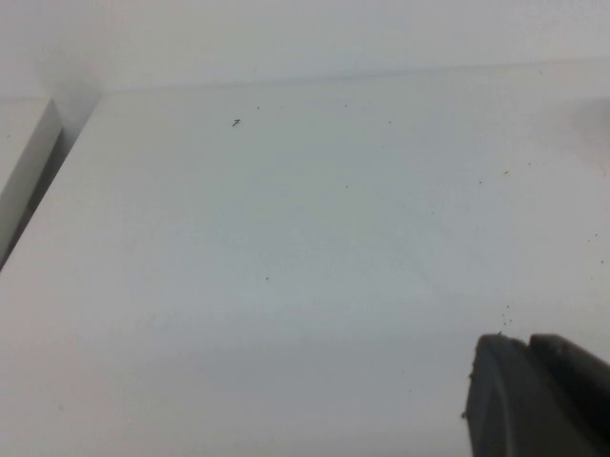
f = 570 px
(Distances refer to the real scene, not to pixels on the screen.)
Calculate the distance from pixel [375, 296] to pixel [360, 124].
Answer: approx 20.0 centimeters
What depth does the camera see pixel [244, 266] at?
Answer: Somewhere near 36.7 centimeters.
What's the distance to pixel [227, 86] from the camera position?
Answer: The depth is 56.3 centimeters.
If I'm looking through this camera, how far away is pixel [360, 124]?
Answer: About 48.9 centimeters from the camera.
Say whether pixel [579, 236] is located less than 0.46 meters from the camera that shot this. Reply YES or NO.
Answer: YES
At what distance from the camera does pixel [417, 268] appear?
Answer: Estimated at 35.3 centimeters.
